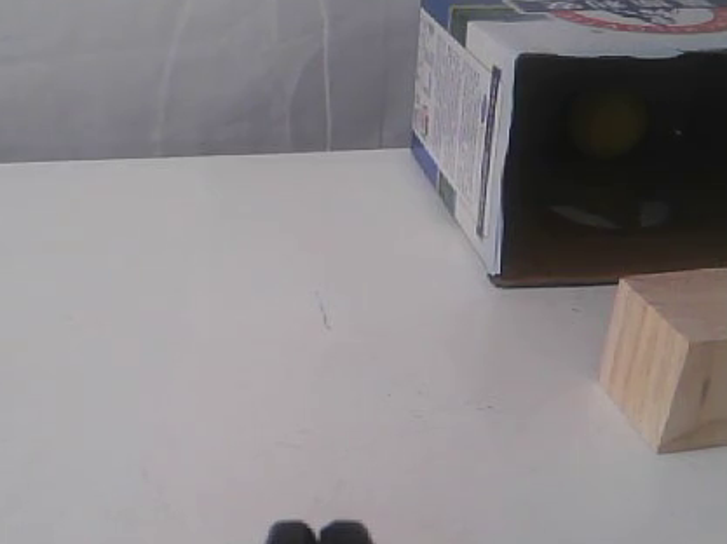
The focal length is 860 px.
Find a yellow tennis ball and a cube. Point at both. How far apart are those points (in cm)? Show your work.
Yellow tennis ball: at (607, 119), depth ≈ 45.2 cm
Cube: at (703, 358), depth ≈ 35.8 cm
Offset in the image plane ≈ 12.5 cm
Depth offset = 45.2 − 35.8 = 9.4 cm
Total distance = √(offset in the image plane² + depth offset²) = √(12.5² + 9.4²) = 15.6 cm
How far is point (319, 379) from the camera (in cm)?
42.6
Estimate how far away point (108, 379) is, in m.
0.423
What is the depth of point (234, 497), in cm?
35.2
